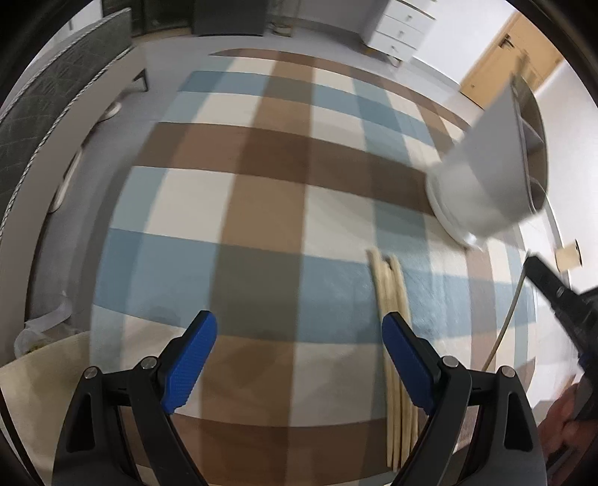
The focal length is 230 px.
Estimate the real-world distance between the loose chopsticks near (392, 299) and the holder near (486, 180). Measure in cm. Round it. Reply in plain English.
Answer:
About 13 cm.
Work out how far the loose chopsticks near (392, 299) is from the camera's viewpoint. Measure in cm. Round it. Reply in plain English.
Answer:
Looks like 17 cm.
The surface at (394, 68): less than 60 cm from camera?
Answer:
no
